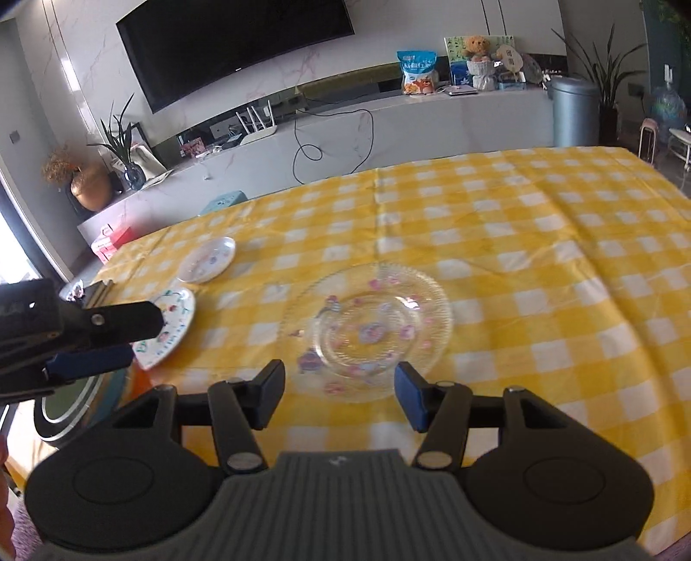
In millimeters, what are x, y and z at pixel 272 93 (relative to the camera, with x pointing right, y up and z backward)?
(-364, 1060, -1474)

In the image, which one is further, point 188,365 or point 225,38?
point 225,38

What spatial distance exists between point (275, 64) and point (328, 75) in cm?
28.5

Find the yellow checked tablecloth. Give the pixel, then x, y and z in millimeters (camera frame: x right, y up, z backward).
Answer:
(540,242), at (211, 52, -293)

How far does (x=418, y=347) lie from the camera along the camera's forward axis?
0.792 ft

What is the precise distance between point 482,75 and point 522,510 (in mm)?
1706

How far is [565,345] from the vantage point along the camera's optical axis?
0.206 meters

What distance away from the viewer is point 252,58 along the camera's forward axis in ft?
4.119

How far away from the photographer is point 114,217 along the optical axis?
5.743 ft

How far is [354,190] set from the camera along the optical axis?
0.480 meters

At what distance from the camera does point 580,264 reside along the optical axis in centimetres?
25.3

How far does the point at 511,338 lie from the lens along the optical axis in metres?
0.230

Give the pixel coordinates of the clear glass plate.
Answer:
[367,330]

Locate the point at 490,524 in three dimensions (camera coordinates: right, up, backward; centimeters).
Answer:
(2.4, -3.7, -3.7)

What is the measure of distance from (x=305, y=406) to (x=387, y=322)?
99 mm

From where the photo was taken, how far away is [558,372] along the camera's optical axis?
0.637 feet

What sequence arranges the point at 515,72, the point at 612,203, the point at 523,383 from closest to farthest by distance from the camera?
the point at 523,383
the point at 612,203
the point at 515,72

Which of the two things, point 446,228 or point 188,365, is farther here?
point 446,228

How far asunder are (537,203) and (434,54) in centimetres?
140.9
